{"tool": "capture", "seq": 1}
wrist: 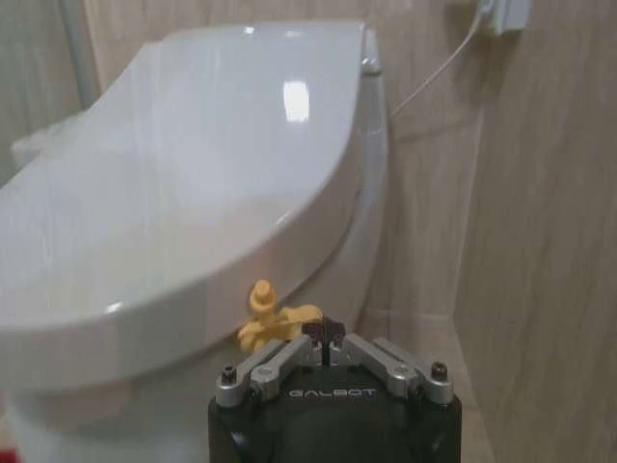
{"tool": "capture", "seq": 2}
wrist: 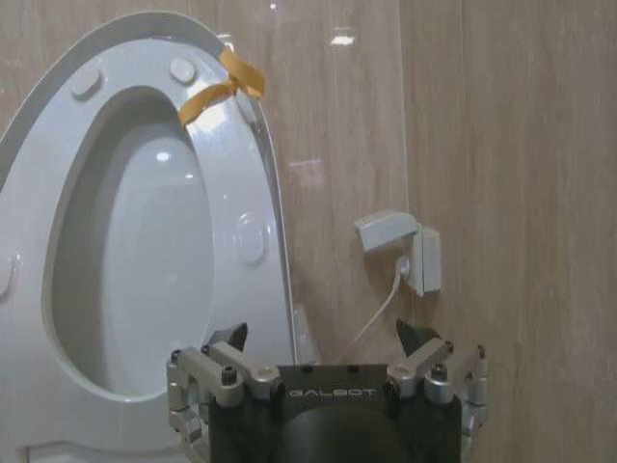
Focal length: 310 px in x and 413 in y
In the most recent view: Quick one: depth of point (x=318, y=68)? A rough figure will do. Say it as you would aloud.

Sixty-nine centimetres.

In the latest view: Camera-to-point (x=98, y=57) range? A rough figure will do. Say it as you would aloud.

Forty-three centimetres.

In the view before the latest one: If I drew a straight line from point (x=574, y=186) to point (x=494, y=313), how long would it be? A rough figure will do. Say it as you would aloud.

Twenty-seven centimetres.

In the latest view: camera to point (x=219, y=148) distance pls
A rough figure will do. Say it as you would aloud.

Thirty-nine centimetres.

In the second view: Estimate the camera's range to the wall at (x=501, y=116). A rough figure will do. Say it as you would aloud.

Forty-two centimetres.

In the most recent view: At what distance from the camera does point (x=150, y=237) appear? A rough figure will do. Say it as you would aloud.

Forty-four centimetres.

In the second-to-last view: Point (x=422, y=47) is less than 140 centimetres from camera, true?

Yes.

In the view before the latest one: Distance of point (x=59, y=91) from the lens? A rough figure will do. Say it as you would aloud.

Eighty-one centimetres.

